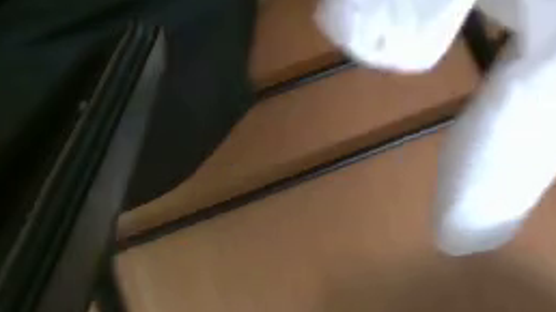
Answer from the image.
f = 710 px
**how far away is the point at (326, 87) from the point at (302, 130)
I need it in centimeters. Don't use digits.**
nine centimetres

**The point at (281, 18) — depth? I need it in centimeters. Don't use digits.**
one hundred thirty centimetres

**Can you tell how far the point at (281, 168) is from the camera? I need it in centimeters. Don't use digits.**
one hundred twenty-four centimetres

